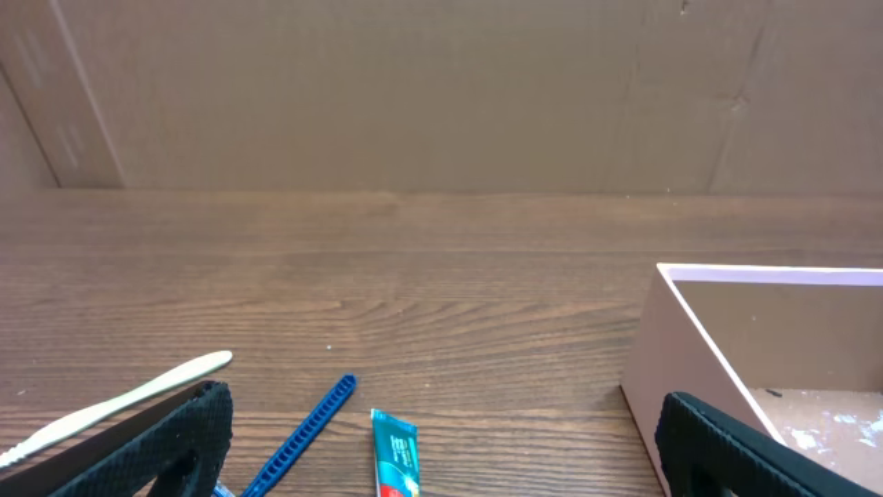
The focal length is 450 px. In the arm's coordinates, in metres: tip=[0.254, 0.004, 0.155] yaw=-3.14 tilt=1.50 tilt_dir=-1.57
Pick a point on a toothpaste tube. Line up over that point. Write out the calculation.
Toothpaste tube: pixel (396, 461)
Where the gripper would land: below the picture
Gap right in the picture ≈ -0.021 m
Gap up in the picture ≈ 0.089 m
Picture right, in the arm's axes = (cos(yaw), sin(yaw)) = (cos(-3.14), sin(-3.14)) = (-1.000, -0.002)
Picture up, in the arm's axes = (-sin(yaw), cos(yaw)) = (0.002, -1.000)
Move = gap right · picture right + gap up · picture up = -0.021 · (-1.000, -0.002) + 0.089 · (0.002, -1.000) = (0.021, -0.089) m
Goal = tip + move = (0.254, 0.004) + (0.021, -0.089) = (0.275, -0.085) m
Distance to move = √(0.021² + (-0.089)²) = 0.091 m
Lined up to begin with (within 0.02 m)? 0.091 ≥ 0.02, so no
